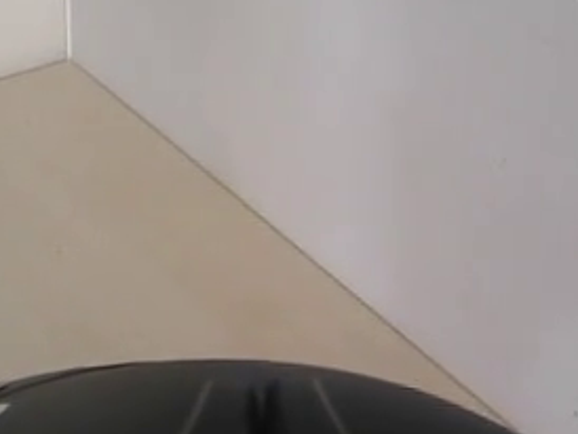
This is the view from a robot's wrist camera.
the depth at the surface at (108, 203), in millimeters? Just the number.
744
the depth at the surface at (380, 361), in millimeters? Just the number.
650
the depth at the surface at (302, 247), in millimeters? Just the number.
724
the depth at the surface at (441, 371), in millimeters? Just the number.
653
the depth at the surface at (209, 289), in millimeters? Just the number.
684
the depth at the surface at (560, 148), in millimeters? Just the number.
522
